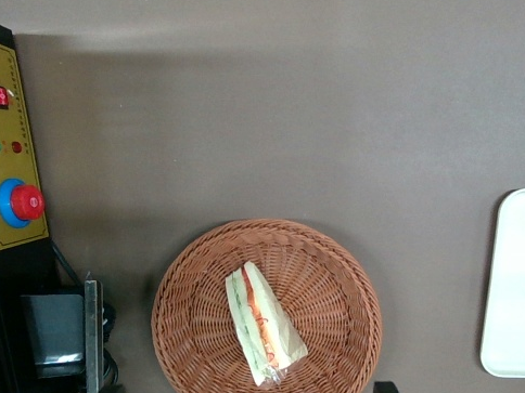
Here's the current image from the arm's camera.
Should I tell someone to clear more table space for the plastic-wrapped sandwich @ (x=270, y=340) than for the basket @ (x=322, y=289)? -> no
Would the basket @ (x=322, y=289) slide through a gap that the plastic-wrapped sandwich @ (x=270, y=340) only barely fits through? -> no
